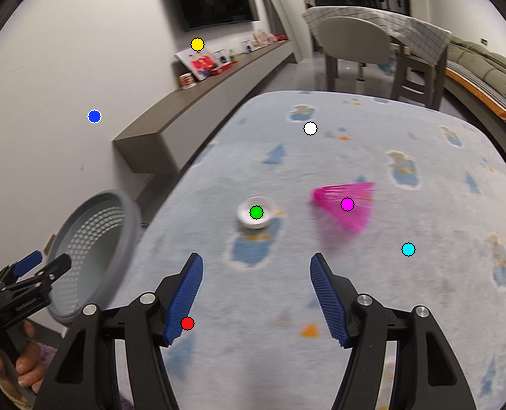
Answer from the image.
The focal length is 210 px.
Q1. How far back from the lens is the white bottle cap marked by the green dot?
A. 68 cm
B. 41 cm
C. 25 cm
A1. C.

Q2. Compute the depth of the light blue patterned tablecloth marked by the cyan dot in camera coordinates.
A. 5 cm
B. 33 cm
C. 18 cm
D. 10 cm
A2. C.

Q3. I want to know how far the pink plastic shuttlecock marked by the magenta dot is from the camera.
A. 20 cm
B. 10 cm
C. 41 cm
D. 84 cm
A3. A.

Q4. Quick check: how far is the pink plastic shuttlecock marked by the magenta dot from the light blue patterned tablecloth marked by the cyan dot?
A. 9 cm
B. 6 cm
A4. A.

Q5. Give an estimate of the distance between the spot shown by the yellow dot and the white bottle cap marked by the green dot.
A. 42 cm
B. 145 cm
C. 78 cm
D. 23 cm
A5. B.

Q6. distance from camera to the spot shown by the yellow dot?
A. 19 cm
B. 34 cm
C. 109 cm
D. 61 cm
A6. C.

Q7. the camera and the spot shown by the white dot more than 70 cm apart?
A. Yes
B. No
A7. B.

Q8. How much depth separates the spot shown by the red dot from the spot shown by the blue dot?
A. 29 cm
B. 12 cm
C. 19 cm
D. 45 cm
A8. D.

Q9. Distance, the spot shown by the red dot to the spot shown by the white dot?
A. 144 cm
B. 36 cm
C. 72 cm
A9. B.

